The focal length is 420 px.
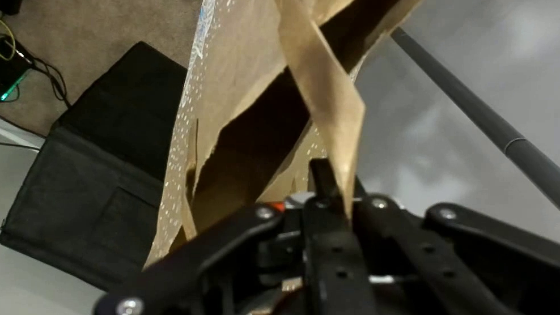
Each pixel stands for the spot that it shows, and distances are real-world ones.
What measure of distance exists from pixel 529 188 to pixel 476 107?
163mm

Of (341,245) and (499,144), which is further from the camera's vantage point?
(499,144)

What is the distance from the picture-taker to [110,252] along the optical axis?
1.268 m

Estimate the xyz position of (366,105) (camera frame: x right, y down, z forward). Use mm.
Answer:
(254, -156, 1244)

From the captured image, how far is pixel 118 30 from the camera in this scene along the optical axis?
159.5cm

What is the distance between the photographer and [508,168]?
0.672 m

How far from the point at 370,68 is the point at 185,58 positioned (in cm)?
74.1

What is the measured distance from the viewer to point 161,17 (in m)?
1.564

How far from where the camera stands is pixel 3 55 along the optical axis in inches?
63.46

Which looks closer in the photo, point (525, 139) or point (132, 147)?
point (525, 139)

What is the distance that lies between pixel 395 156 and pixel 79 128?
788 millimetres

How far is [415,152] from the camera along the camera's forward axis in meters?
0.911

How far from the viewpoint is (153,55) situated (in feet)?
5.179

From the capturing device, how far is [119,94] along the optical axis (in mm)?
1248

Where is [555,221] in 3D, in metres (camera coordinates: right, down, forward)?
(0.357, 0.083, 0.562)

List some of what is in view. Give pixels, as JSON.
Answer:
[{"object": "flat paper handle", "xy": [325, 87]}]

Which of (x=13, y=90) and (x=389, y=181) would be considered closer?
(x=389, y=181)

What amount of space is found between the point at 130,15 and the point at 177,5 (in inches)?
7.63
